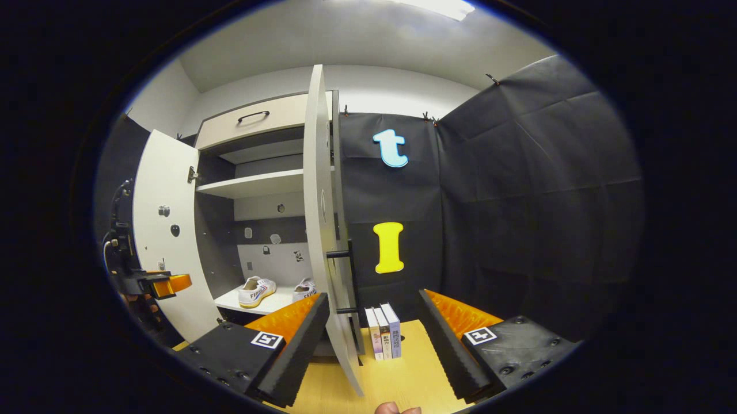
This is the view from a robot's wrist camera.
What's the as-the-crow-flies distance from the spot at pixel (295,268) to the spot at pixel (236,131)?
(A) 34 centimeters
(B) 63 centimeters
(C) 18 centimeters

B

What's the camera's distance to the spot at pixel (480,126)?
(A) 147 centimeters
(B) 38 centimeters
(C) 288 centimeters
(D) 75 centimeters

D

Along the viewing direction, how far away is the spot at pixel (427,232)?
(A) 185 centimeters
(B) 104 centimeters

B

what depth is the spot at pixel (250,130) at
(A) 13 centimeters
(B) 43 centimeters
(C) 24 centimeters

B

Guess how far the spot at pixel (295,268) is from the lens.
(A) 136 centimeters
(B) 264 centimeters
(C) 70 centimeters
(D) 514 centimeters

C

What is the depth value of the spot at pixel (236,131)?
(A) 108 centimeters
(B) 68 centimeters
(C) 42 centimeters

C

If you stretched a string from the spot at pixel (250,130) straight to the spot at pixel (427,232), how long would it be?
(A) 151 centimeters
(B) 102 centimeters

B

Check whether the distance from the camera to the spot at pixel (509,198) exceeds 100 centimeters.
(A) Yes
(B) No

B

